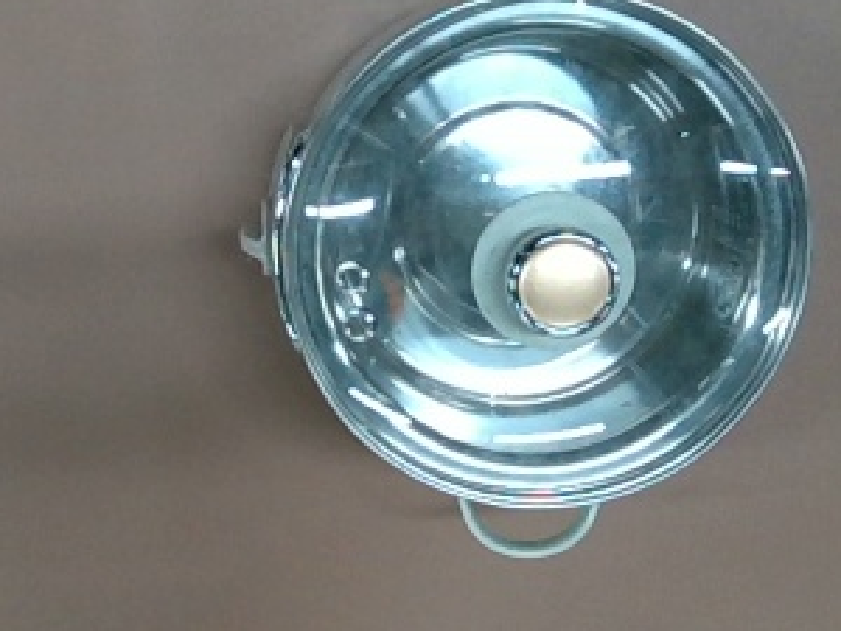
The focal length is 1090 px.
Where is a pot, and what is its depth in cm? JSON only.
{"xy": [534, 242], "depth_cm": 44.8}
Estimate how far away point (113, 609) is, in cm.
67.2
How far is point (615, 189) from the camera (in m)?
0.58
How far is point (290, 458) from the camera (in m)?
0.65
